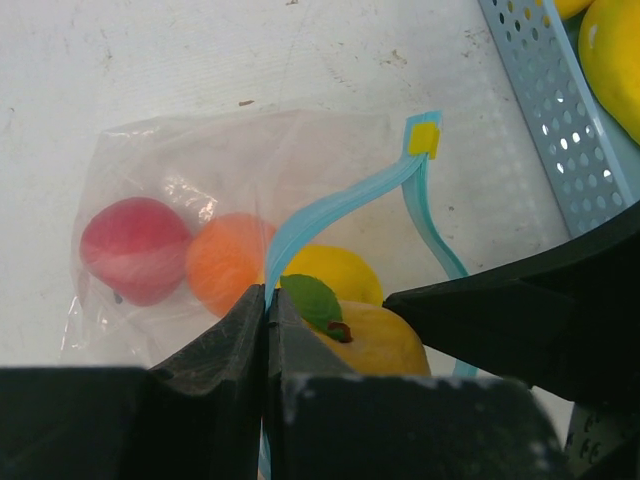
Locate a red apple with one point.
[133, 251]
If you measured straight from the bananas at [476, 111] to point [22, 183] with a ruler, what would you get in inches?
I can't see the bananas here.
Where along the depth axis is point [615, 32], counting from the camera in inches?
~12.0 inches.
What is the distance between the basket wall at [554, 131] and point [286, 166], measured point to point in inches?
~7.6 inches.
